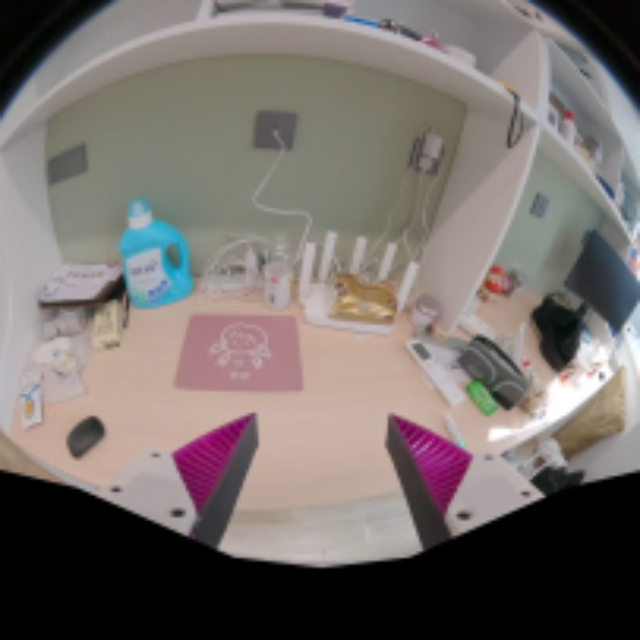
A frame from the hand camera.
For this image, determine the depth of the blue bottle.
536 millimeters
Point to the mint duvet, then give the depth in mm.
This image doesn't seem to have a mint duvet in it.
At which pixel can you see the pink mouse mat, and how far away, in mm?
(241, 351), 574 millimeters
